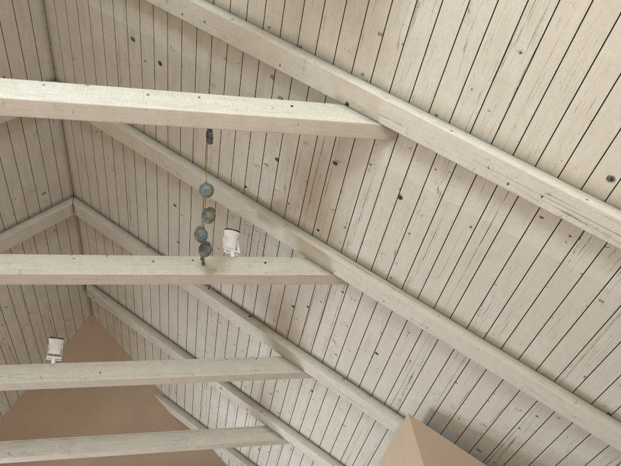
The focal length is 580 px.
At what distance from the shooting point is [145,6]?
6.53 ft

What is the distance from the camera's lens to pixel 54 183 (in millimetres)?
2735

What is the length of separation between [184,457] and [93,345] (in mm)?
873

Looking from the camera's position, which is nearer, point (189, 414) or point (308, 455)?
point (308, 455)

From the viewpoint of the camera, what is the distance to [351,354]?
226 centimetres

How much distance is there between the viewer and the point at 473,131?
1539 millimetres

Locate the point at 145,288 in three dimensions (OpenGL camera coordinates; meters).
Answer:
(-0.83, -0.28, -2.93)

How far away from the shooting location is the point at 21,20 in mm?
2240

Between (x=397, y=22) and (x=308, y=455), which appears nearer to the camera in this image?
(x=397, y=22)

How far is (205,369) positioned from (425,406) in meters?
0.89

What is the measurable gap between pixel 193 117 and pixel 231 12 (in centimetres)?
45

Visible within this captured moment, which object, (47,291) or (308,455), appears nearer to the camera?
(308,455)

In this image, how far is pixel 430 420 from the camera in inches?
86.1

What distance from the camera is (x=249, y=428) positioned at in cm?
284

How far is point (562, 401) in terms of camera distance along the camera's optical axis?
5.66 feet

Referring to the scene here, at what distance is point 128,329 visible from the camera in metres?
3.29

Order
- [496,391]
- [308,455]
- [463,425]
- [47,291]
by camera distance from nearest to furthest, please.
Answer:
[496,391]
[463,425]
[308,455]
[47,291]

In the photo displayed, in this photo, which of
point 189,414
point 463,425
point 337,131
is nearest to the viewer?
point 337,131

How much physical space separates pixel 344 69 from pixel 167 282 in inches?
34.1

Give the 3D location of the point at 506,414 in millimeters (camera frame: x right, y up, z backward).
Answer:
(671, -619, -1941)

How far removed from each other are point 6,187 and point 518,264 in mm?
2092

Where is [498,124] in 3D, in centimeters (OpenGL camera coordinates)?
(47, 27, -149)

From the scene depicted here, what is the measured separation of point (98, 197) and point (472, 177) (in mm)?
1831
